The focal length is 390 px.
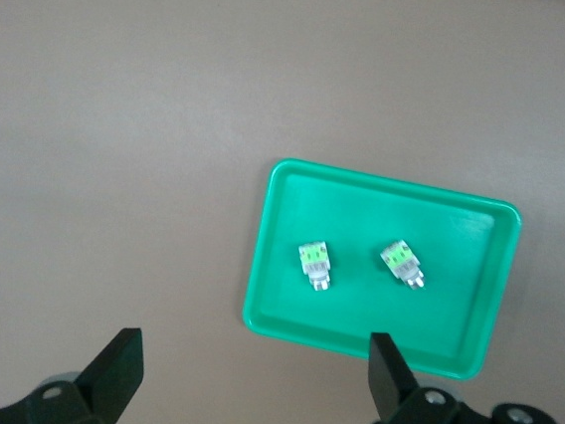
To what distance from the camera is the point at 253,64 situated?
1.741ft

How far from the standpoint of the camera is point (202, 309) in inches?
22.75

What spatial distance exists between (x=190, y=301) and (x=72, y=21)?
1.442ft

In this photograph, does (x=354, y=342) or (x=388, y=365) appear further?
(x=354, y=342)

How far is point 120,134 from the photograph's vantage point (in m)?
0.557

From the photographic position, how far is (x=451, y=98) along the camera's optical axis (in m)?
0.515

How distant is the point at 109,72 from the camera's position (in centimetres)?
54.8

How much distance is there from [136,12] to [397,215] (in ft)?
1.520

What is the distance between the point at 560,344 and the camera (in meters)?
0.540

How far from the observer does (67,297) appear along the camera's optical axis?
0.593 m

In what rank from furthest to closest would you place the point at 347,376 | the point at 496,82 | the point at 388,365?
the point at 347,376 → the point at 496,82 → the point at 388,365

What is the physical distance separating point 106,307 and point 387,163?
0.470 metres

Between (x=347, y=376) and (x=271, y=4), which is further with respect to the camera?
(x=347, y=376)

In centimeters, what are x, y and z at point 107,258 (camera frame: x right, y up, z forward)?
(-26.4, -7.0, 58.1)

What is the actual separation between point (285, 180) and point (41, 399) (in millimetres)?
454

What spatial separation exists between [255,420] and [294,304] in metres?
0.198

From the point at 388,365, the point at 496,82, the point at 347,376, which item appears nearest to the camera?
the point at 388,365

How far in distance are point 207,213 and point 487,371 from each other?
1.524 ft

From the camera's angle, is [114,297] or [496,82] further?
[114,297]

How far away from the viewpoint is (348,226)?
0.544 meters

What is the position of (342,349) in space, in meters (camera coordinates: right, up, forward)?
(0.084, -0.193, 0.542)

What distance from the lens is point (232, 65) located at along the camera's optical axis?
53.3 centimetres

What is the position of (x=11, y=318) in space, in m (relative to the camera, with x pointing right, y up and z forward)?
(-0.430, -0.170, 0.605)
